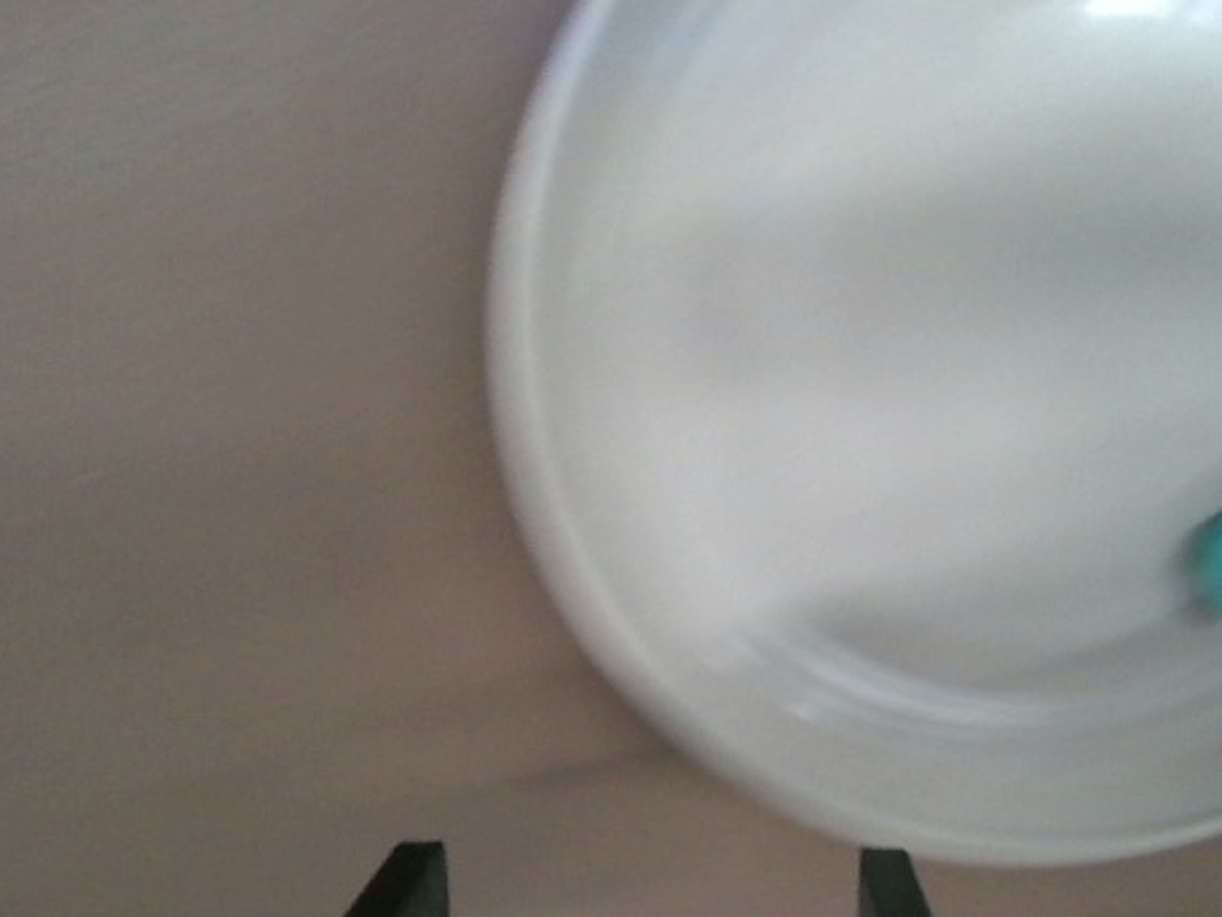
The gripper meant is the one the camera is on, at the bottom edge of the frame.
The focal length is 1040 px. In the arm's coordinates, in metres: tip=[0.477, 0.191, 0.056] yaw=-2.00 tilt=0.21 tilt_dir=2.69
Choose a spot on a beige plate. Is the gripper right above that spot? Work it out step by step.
Beige plate: pixel (569, 475)
Where the gripper would land: (675, 707)
Offset right in the image ≈ -0.016 m
Offset up in the image ≈ 0.059 m
Image right, in the arm's axes = (cos(yaw), sin(yaw)) = (cos(-2.00), sin(-2.00)) = (-0.416, -0.909)
Image up, in the arm's axes = (-sin(yaw), cos(yaw)) = (0.909, -0.416)
Move = offset right × image right + offset up × image up = -0.016 × (-0.416, -0.909) + 0.059 × (0.909, -0.416) = (0.060, -0.010) m
Target = tip + move = (0.477, 0.191) + (0.060, -0.010) = (0.537, 0.181) m
Length of the move = √(0.060² + (-0.010)²) = 0.061 m
Lined up (within 0.02 m)? 0.061 ≥ 0.02, so no
